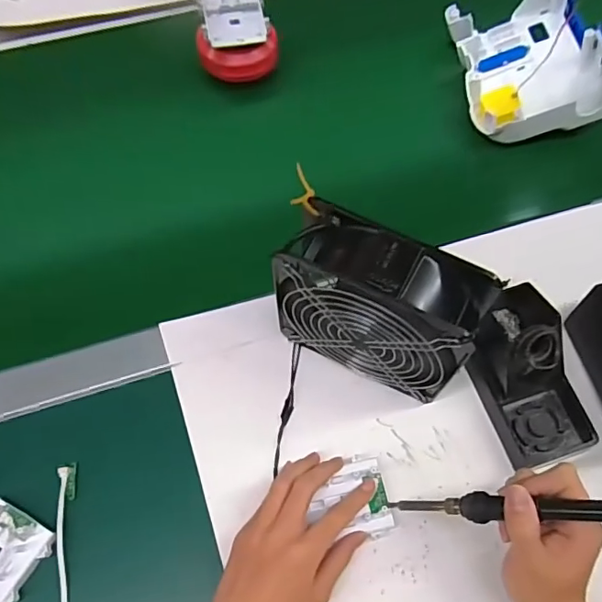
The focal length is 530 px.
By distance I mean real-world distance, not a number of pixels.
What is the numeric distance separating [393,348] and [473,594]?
0.672 feet

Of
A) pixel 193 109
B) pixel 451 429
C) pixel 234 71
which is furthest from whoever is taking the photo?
pixel 193 109

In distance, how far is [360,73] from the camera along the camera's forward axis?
0.759m

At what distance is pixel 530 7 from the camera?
65.0cm

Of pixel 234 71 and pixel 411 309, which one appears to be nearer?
pixel 411 309

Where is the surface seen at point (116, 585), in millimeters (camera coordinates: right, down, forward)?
(-154, 239, 413)

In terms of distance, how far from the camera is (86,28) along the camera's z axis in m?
0.666

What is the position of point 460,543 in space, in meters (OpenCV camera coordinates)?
(0.130, 0.199, 0.394)

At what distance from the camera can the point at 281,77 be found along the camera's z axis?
28.77 inches

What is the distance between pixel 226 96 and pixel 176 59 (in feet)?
0.221

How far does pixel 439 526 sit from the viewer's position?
405 millimetres

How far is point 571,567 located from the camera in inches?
12.34

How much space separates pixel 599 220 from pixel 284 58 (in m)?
0.430

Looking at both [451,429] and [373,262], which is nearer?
[373,262]

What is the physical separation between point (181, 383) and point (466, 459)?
26.2cm

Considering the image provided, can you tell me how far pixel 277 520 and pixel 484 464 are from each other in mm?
190

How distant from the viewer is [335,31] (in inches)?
28.89

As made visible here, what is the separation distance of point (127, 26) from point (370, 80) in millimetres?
306

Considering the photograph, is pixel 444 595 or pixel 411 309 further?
pixel 444 595

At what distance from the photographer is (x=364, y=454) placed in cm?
43.6

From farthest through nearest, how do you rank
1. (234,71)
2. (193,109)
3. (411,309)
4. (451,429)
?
(193,109), (234,71), (451,429), (411,309)

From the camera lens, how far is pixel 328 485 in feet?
1.356

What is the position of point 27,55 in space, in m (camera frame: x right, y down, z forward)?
(-0.308, -0.268, 0.673)
